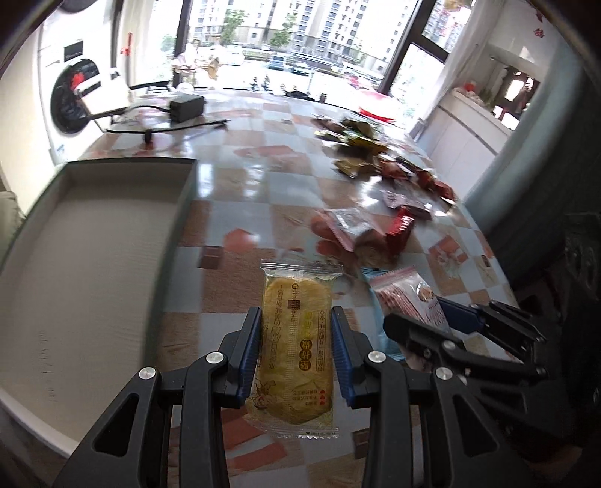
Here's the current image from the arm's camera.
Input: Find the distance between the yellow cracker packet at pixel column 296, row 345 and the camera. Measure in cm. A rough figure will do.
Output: 10 cm
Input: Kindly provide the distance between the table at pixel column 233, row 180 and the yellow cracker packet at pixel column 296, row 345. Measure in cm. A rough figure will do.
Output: 22 cm
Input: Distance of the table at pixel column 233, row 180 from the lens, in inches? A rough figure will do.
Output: 10 in
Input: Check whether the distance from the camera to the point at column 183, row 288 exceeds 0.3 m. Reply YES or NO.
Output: NO
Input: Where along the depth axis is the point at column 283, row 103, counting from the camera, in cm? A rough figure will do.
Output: 47 cm
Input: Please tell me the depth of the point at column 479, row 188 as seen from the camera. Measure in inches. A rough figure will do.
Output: 17 in
